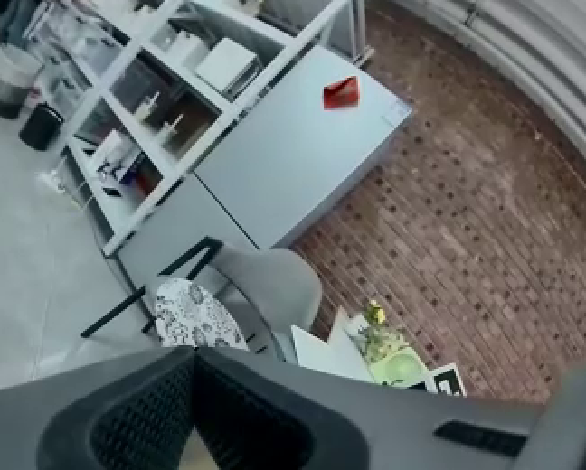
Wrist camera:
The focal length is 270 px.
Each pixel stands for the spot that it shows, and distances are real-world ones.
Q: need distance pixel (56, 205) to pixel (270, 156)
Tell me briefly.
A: I get 3.9 ft.
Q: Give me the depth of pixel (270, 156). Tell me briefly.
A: Approximately 3.9 ft.
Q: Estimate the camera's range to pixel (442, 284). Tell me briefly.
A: Looks like 5.4 ft.
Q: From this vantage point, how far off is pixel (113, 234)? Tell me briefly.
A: 4.7 ft from the camera.
